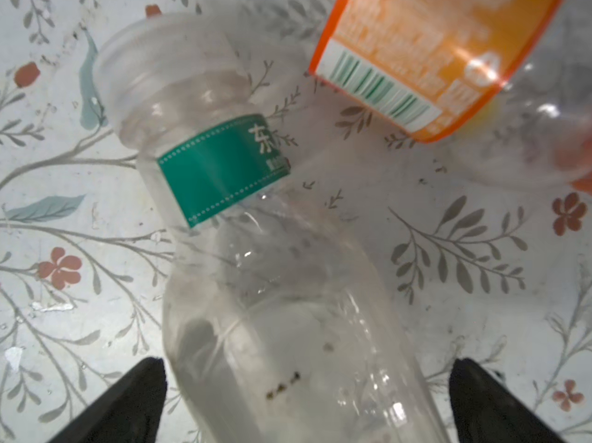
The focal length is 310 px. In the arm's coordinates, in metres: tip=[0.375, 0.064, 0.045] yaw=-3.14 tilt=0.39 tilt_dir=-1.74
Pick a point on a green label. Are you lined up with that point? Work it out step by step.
Green label: pixel (221, 170)
Going straight down, the gripper lands at: (298, 319)
Error right in the image ≈ -0.022 m
Error up in the image ≈ 0.058 m
Image right, in the arm's axes = (cos(yaw), sin(yaw)) = (cos(-3.14), sin(-3.14)) = (-1.000, -0.002)
Image up, in the arm's axes = (-sin(yaw), cos(yaw)) = (0.002, -1.000)
Move = error right × image right + error up × image up = -0.022 × (-1.000, -0.002) + 0.058 × (0.002, -1.000) = (0.022, -0.058) m
Target = tip + move = (0.375, 0.064) + (0.022, -0.058) = (0.397, 0.006) m
Length of the move = √(0.022² + (-0.058)²) = 0.062 m
Lined up (within 0.02 m)? 0.062 ≥ 0.02, so no
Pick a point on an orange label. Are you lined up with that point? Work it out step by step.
Orange label: pixel (481, 37)
Going straight down, the gripper lands at: (298, 319)
Error right in the image ≈ 0.035 m
Error up in the image ≈ 0.084 m
Image right, in the arm's axes = (cos(yaw), sin(yaw)) = (cos(-3.14), sin(-3.14)) = (-1.000, -0.002)
Image up, in the arm's axes = (-sin(yaw), cos(yaw)) = (0.002, -1.000)
Move = error right × image right + error up × image up = 0.035 × (-1.000, -0.002) + 0.084 × (0.002, -1.000) = (-0.035, -0.084) m
Target = tip + move = (0.375, 0.064) + (-0.035, -0.084) = (0.340, -0.020) m
Length of the move = √((-0.035)² + (-0.084)²) = 0.091 m
Lined up (within 0.02 m)? 0.091 ≥ 0.02, so no
